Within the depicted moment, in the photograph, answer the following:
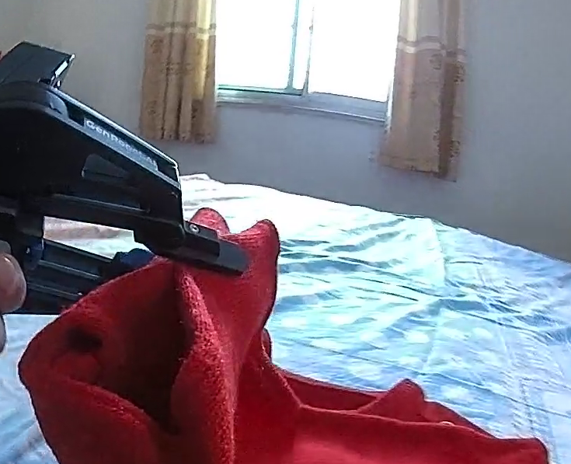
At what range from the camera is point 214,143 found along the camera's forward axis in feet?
7.696

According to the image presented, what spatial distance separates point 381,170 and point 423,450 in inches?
76.94

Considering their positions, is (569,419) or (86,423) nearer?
(86,423)

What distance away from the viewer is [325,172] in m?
2.226

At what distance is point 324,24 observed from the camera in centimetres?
220.6

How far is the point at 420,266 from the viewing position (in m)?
0.806

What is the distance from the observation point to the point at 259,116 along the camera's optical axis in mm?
2269

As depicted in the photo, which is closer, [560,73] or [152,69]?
[560,73]

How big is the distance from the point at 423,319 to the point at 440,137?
5.226 ft

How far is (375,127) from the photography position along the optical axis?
2.136 metres

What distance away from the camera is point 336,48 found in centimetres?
221.0

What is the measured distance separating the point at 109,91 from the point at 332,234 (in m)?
1.980

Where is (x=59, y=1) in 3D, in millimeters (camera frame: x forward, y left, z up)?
(2419, 1235, 1487)

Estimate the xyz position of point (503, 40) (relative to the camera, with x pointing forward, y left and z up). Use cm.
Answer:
(189.7, -98.8, 92.7)

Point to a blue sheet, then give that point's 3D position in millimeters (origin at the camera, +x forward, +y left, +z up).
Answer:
[478,296], at (696, -301, -83)

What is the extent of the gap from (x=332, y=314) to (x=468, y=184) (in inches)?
67.47

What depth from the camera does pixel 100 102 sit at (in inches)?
96.75

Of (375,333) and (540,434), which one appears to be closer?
(540,434)
